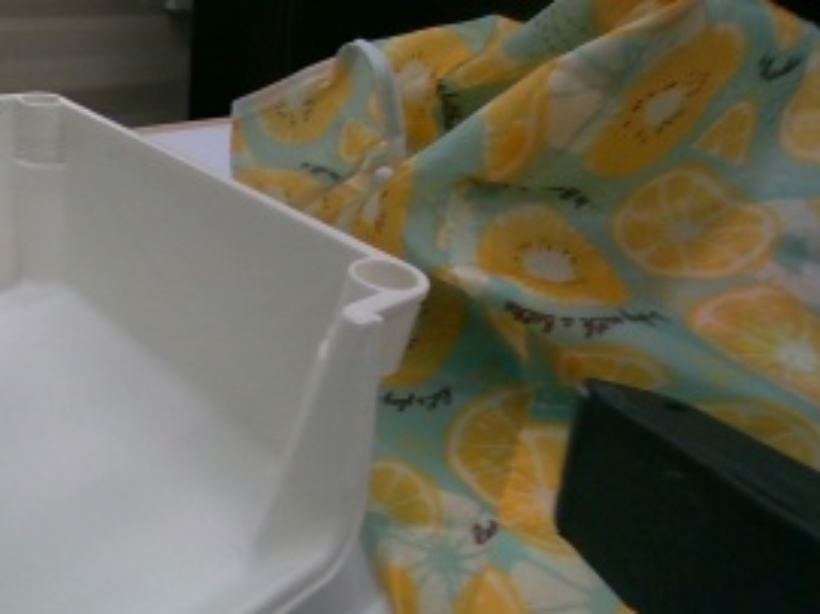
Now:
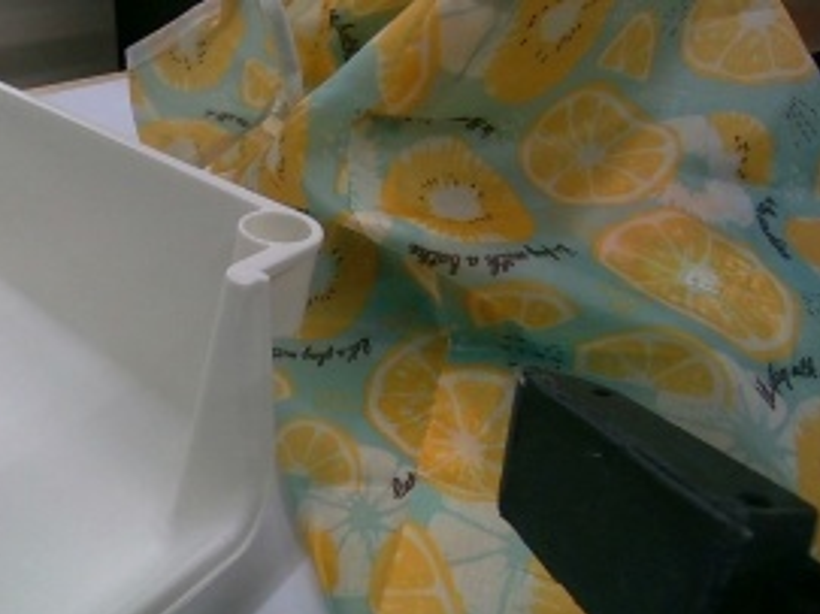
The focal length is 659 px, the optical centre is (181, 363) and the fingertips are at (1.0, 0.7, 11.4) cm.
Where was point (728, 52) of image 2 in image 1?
out of view
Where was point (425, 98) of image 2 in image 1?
[526, 168]
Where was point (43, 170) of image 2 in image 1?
[153, 207]
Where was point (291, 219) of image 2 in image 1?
[399, 268]
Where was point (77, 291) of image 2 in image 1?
[170, 323]
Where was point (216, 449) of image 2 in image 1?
[310, 478]
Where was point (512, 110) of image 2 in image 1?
[608, 184]
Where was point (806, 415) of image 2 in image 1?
out of view
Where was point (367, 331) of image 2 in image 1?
[448, 382]
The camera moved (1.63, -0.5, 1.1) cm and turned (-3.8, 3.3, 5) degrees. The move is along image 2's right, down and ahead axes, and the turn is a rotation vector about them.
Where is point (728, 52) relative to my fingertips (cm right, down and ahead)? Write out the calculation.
Match in image 1: out of view, so can't triangulate
Estimated depth ≈ 20.6 cm
Right of the camera ≈ 17.3 cm
Down from the camera ≈ -9.8 cm
From the fingertips = (right, down, depth) - fingertips = (17.3, -9.8, 20.6) - (1.0, 0.7, 11.4) = (16.3, -10.5, 9.2) cm
Between the fingers? no
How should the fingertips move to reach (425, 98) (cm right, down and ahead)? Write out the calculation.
Match in image 1: (526, 168)
Lens distortion: small
Without the rotation = (526, 168) rotated by (3.8, -3.3, -5) degrees = (466, 98)
Disparity in x = 466 - 425 = 41 px
Pixels from centre = 466 - 181 = 285 px
Depth = (focal length * move right - pixels from centre * move ahead) / disparity = (659 * 1.63 - 285 * 1.1) / 41 = (1074.17 - 313.5) / 41 = 760.67 / 41 = 18.6 cm
Right of the camera = (x - centre x) * depth / focal length = (425 - 181) * 18.6 / 659 = 6.9 cm
Down from the camera = (y - centre y) * depth / focal length = (98 - 363) * 18.6 / 659 = -7.5 cm
From the fingertips = (right, down, depth) - fingertips = (6.9, -7.5, 18.6) - (1.0, 0.7, 11.4) = (5.9, -8.2, 7.2) cm
Between the fingers? no
